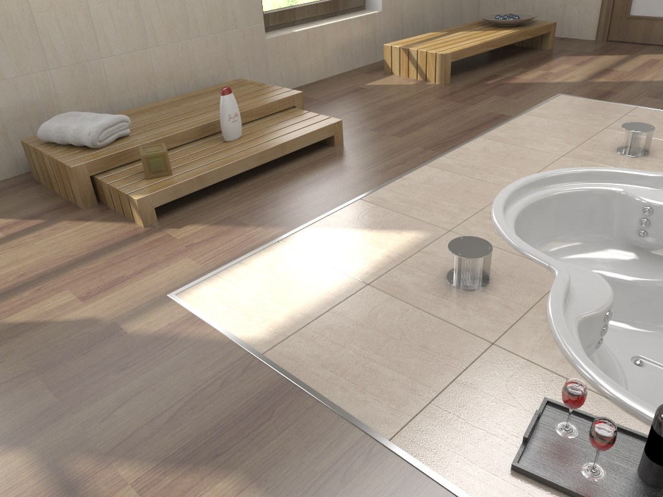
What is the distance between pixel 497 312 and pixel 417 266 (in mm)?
368

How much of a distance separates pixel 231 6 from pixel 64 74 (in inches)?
47.2

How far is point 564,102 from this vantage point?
3.68 metres

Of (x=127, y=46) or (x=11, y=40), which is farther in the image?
(x=127, y=46)

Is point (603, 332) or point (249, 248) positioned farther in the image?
point (249, 248)

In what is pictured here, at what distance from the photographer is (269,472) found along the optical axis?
4.53 feet

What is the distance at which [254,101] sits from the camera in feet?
11.0

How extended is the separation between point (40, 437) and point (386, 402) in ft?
3.03

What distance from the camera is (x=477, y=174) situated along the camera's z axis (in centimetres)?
280

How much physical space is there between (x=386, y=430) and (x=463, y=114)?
8.52 feet

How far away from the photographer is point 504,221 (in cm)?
233

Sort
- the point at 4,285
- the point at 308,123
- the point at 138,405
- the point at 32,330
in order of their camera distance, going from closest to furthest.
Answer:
the point at 138,405, the point at 32,330, the point at 4,285, the point at 308,123

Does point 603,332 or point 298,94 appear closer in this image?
point 603,332

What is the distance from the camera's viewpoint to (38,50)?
3.04 meters

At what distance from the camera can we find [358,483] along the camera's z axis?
52.7 inches

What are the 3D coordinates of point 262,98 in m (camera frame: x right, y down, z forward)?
(-0.41, -0.89, 3.40)

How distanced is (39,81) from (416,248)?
227 cm

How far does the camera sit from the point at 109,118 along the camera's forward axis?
2831 mm

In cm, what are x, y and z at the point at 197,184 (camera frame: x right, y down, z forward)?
(-62, -30, 266)

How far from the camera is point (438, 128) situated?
3.40 meters

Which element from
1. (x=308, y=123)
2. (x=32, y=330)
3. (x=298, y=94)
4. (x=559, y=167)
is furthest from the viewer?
(x=298, y=94)

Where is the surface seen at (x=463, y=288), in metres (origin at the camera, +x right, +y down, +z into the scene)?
(0.45, 0.14, 1.97)

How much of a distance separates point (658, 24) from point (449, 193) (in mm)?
3443
